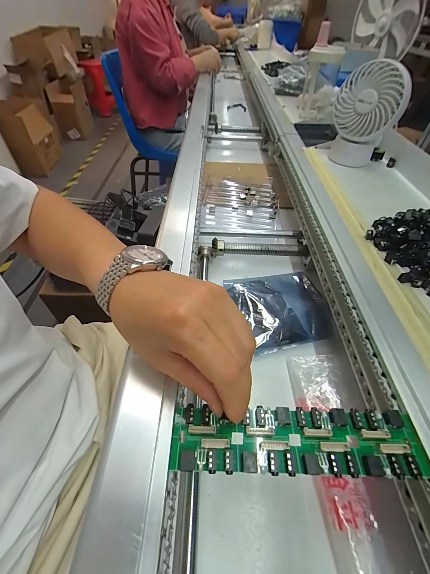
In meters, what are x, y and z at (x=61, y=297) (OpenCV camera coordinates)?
(-0.414, 0.029, 0.692)

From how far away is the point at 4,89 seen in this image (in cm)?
185.8

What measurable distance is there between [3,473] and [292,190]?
1.894ft

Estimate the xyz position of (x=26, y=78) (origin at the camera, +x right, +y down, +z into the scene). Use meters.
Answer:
(-1.400, -1.541, 1.905)

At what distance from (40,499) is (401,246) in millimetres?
478

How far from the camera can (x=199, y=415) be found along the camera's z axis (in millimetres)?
205

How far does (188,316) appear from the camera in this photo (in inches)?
6.14

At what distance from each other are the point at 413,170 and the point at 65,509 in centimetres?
73.5

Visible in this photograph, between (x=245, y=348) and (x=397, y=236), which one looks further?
(x=397, y=236)

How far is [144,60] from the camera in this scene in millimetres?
941

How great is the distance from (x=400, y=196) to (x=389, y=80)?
0.19 m

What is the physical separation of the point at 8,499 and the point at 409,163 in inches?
28.94

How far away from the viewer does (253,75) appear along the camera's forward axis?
114.2 centimetres

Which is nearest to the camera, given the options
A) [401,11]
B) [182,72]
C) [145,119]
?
[182,72]

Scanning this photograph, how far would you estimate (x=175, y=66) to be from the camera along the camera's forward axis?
950 mm

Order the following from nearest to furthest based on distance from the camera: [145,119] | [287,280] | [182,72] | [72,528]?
[72,528], [287,280], [182,72], [145,119]

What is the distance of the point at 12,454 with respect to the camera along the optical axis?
244 millimetres

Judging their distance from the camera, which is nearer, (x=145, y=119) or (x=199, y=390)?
(x=199, y=390)

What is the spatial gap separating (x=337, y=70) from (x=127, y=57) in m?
0.76

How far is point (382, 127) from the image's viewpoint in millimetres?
441

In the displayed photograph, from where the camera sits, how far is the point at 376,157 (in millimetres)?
526

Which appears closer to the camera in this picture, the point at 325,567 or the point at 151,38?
the point at 325,567

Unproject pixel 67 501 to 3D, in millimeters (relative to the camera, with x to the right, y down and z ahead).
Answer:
(-165, 241, 289)
